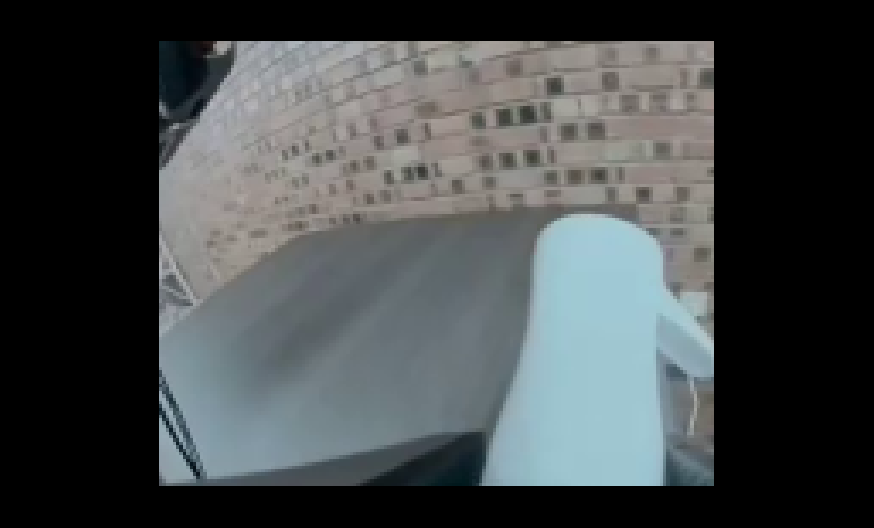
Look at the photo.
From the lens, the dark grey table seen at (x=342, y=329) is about 0.53 meters away.
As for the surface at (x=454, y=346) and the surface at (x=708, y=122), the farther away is the surface at (x=708, y=122).
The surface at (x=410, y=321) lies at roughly 0.48 meters from the camera.
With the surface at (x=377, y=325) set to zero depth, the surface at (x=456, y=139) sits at 0.38 meters.
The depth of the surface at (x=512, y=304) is 0.43 meters.
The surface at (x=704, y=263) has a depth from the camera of 0.66 meters.
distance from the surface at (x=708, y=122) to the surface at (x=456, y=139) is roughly 0.68 meters
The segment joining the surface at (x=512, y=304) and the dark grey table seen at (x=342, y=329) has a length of 0.28 meters.
